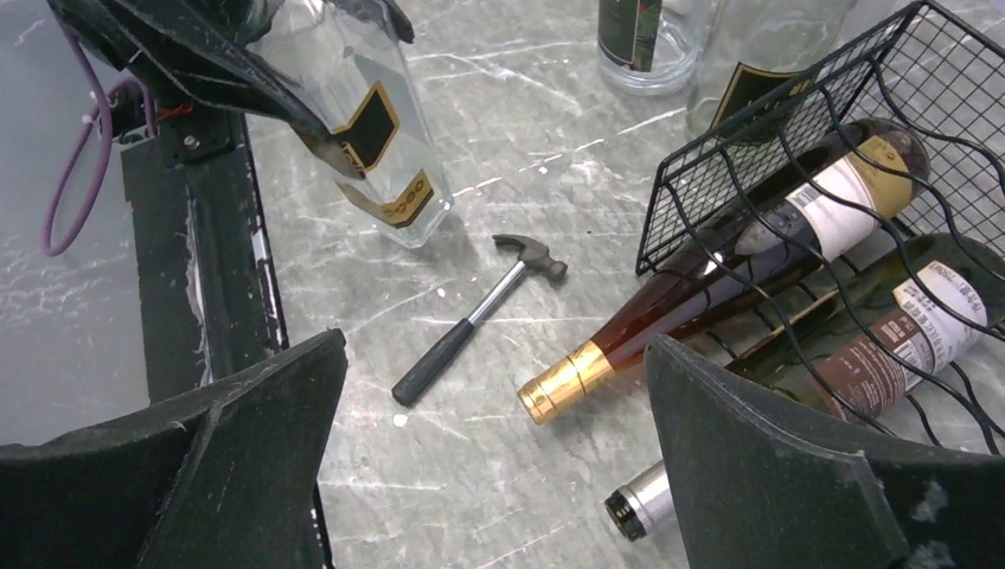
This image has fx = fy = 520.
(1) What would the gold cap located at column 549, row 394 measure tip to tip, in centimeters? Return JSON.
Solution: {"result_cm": 6.2}
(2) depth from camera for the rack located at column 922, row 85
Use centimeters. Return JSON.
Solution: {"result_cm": 45.1}
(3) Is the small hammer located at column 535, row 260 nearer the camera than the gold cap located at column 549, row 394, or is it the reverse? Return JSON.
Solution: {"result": "gold cap"}
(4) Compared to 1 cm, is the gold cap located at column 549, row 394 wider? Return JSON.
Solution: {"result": true}
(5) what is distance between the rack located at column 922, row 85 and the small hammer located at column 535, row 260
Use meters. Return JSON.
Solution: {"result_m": 0.381}
